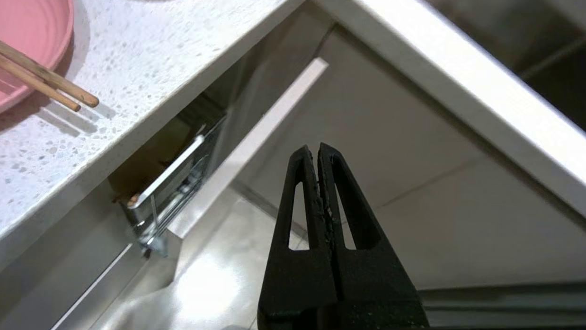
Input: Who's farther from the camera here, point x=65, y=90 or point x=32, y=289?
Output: point x=32, y=289
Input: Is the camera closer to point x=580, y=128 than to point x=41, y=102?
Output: no
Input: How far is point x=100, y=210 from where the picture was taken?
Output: approx. 35.9 centimeters
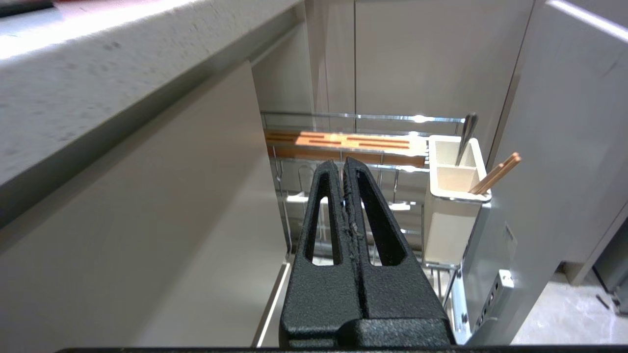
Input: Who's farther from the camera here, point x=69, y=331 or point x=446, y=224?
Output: point x=446, y=224
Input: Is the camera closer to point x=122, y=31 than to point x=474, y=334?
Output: yes
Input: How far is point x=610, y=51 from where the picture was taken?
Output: approx. 34.2 centimeters
